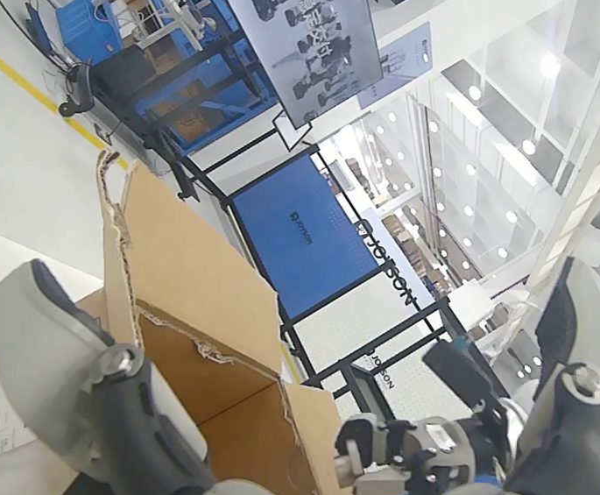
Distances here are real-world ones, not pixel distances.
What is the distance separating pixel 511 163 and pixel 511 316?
249.5cm

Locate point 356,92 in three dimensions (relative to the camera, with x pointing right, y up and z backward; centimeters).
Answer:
(45.3, 124.6, -331.9)

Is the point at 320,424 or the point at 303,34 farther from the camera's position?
the point at 303,34

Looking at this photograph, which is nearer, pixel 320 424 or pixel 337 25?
pixel 320 424

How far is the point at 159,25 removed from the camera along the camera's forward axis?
2996mm

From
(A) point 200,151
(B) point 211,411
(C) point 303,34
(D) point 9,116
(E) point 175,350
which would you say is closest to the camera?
(E) point 175,350

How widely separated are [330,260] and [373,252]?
40.8 cm

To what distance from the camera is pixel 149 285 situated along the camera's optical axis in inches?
13.40

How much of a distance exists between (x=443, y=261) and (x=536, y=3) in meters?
4.054

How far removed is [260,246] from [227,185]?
776mm

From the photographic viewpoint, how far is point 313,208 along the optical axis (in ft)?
13.757

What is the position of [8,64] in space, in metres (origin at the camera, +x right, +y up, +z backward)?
(-1.351, 0.848, -2.047)

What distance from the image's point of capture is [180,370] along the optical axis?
444 millimetres

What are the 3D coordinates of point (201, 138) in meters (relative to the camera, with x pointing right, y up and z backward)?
(-0.819, 0.912, -3.639)

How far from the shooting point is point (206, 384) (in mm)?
486

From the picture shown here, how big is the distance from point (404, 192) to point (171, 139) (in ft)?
14.690

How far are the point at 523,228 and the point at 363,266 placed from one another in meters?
4.180

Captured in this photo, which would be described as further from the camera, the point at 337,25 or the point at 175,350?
the point at 337,25

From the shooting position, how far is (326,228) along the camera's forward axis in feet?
13.312

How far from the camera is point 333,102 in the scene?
129.92 inches

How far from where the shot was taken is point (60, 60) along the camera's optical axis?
2.570 meters

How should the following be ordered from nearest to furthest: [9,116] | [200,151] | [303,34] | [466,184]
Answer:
[9,116], [303,34], [200,151], [466,184]

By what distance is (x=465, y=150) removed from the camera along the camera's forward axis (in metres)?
6.532
